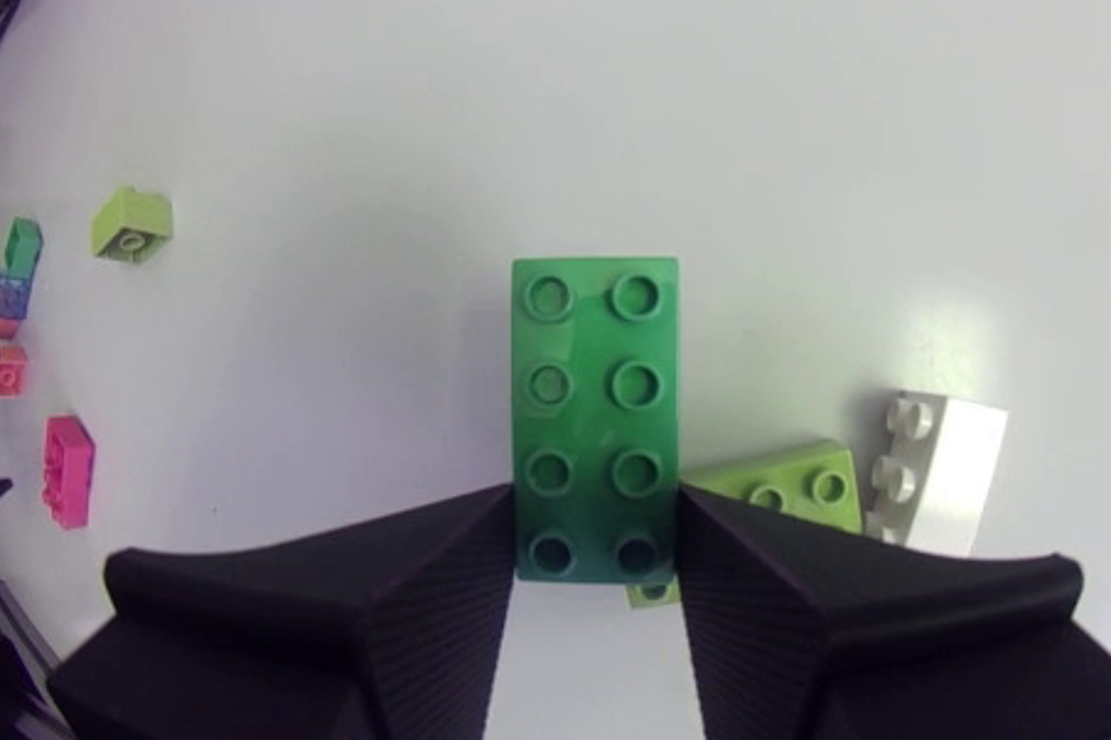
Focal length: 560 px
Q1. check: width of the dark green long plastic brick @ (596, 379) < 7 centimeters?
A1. Yes

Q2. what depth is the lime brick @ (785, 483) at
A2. ~12.9 centimeters

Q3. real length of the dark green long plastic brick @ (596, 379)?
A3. ~6.5 centimeters

